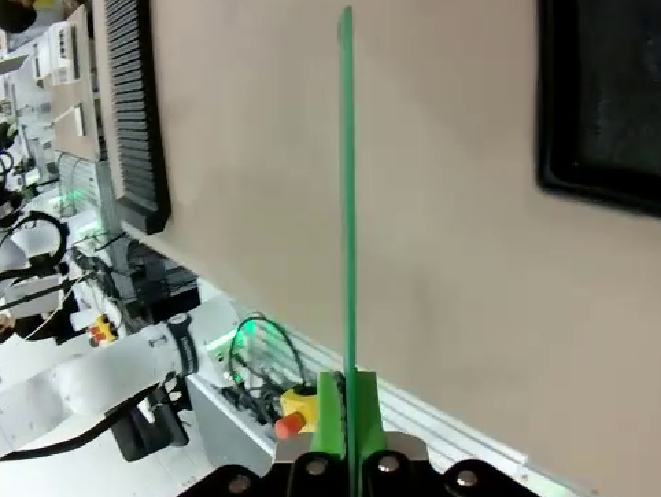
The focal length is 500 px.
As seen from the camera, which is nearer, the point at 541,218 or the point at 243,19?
the point at 541,218

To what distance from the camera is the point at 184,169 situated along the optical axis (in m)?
0.69

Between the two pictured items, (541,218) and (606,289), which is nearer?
(606,289)

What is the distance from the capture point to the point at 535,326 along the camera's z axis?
31.1 centimetres

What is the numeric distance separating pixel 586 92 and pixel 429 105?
4.80 inches

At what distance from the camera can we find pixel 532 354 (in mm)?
318

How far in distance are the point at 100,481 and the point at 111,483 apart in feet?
0.33

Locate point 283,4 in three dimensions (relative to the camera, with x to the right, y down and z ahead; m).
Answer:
(-0.044, -0.228, 0.423)

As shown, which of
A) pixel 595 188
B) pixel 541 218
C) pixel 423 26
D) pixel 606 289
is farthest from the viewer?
pixel 423 26

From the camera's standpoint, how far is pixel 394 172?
14.88 inches

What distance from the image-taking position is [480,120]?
0.30 metres

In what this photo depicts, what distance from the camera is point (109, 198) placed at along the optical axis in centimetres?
181.6

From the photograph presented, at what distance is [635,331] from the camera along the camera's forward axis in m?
0.25

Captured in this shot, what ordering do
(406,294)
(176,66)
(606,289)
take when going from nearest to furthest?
1. (606,289)
2. (406,294)
3. (176,66)

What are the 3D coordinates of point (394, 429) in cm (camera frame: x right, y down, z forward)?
(9.7, 27.4, 71.2)

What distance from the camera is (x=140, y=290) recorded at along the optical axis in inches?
80.01

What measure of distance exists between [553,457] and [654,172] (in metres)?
0.22

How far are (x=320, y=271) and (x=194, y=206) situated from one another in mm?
284

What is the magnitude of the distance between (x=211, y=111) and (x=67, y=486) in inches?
137.18

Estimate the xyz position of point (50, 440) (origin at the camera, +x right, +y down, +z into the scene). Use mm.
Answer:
(-2332, 1559, 3409)

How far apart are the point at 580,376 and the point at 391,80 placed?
24.9 centimetres

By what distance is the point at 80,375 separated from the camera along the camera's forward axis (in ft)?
2.61

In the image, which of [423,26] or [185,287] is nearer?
[423,26]
